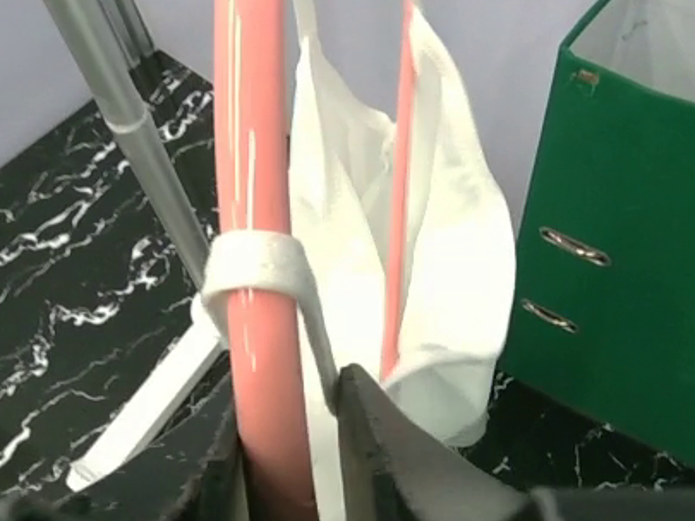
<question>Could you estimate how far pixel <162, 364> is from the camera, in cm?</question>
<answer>Depth: 54.9cm.</answer>
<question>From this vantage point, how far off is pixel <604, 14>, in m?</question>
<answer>Looks like 0.304m.</answer>
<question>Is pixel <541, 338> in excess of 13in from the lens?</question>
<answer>yes</answer>
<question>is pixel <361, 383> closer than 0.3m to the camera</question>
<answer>yes</answer>
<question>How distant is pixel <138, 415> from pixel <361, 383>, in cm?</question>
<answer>44.9cm or so.</answer>
